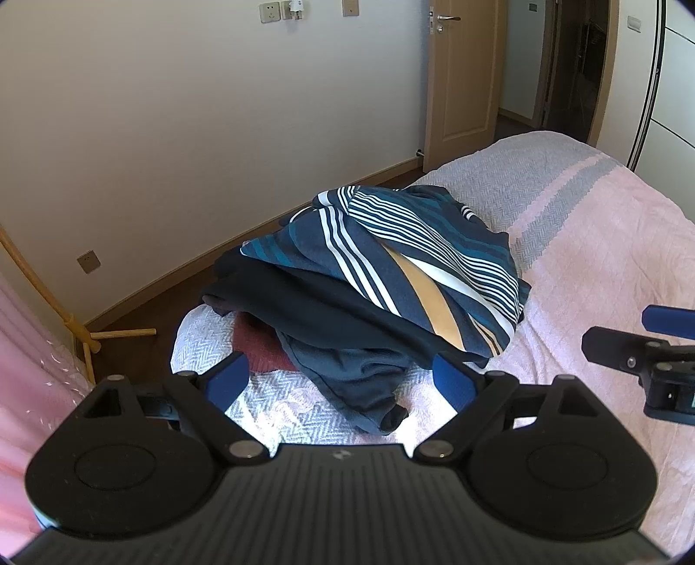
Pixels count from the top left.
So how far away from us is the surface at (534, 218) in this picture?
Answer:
~0.590 m
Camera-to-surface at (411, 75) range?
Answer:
~1.222 m
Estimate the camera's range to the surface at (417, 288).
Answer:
~0.382 m
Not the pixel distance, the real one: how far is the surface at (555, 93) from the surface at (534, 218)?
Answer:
~1.837 m
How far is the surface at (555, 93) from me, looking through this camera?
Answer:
~1.572 m
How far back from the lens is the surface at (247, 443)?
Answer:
~0.063 m
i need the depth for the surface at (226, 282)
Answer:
~0.458 m
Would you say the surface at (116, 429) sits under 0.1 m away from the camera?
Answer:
Yes
